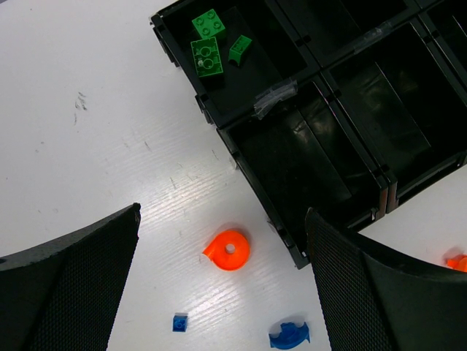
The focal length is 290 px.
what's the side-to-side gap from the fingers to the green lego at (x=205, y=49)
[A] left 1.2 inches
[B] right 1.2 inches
A
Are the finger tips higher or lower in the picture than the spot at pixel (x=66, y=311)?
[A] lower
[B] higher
B
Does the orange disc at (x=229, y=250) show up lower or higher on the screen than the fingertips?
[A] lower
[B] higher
A
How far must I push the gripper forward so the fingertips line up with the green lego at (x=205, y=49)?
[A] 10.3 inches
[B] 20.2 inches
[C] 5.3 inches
A
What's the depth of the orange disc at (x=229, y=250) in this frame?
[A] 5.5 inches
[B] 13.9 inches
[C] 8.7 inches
B
